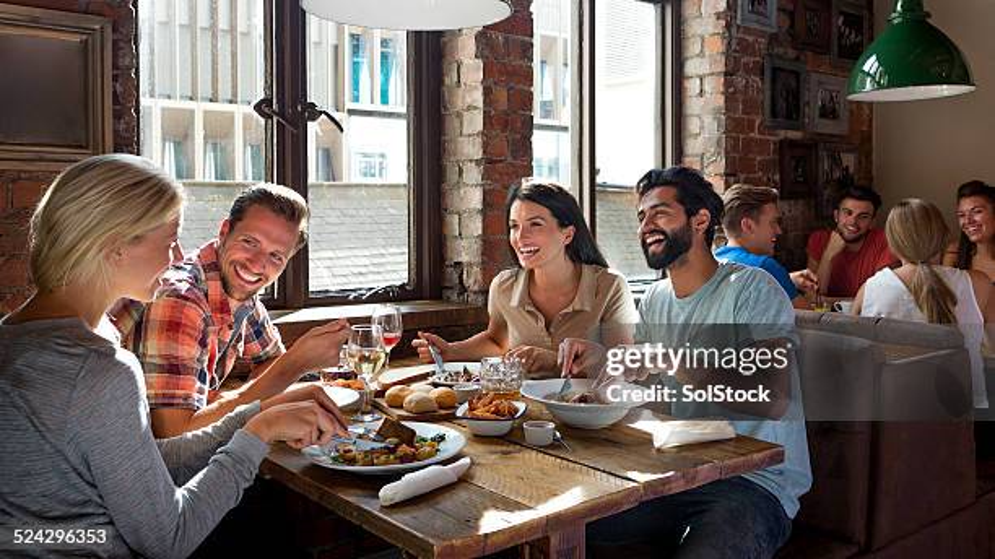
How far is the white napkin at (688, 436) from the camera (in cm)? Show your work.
Edges: (630, 426), (733, 426)
Real span ≈ 19.9 cm
Span in the image = 733 - 630 = 103 px
Focal length ≈ 890 px
Distance from the camera = focal length * real span / span in the image = 890 * 19.9 / 103 = 172.0 cm
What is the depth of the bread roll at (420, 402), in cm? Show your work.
Edges: (402, 404), (436, 400)
Real span ≈ 7.5 cm
Span in the image = sqrt((436 - 402)^2 + (404 - 400)^2) = 34 px
Distance from the camera = focal length * real span / span in the image = 890 * 7.5 / 34 = 196.3 cm
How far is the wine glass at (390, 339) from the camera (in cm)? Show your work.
Edges: (381, 304), (386, 366)
Real span ≈ 14.4 cm
Span in the image = sqrt((386 - 381)^2 + (366 - 304)^2) = 62 px
Distance from the camera = focal length * real span / span in the image = 890 * 14.4 / 62 = 206.7 cm
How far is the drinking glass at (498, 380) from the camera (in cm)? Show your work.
Edges: (501, 356), (501, 398)
Real span ≈ 9.9 cm
Span in the image = 398 - 356 = 42 px
Distance from the camera = focal length * real span / span in the image = 890 * 9.9 / 42 = 209.8 cm
